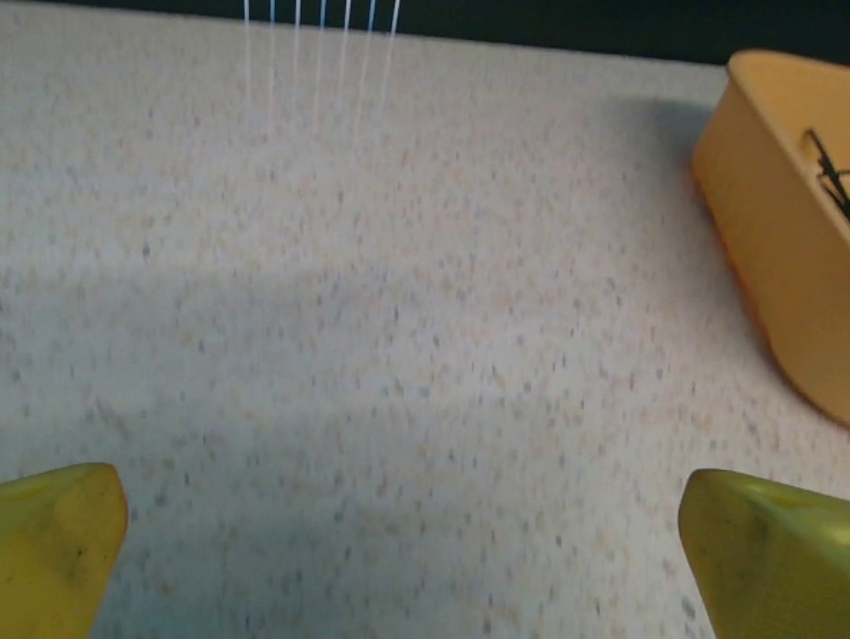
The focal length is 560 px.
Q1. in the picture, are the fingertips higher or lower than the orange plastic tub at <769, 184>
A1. lower

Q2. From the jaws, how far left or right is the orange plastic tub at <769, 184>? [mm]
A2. right by 170 millimeters

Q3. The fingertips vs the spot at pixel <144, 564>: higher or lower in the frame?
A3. higher

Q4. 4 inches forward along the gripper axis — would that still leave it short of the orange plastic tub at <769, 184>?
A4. yes

